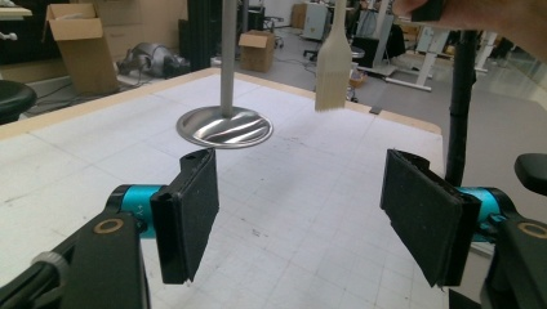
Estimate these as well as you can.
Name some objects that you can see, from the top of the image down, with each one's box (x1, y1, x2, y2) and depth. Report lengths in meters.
1. metal paper towel holder: [177, 0, 274, 148]; 0.416 m
2. white metal desk frame: [359, 1, 397, 77]; 3.217 m
3. cardboard box: [46, 4, 119, 95]; 1.758 m
4. cardboard box: [239, 30, 275, 72]; 2.863 m
5. black stool: [0, 80, 37, 125]; 0.918 m

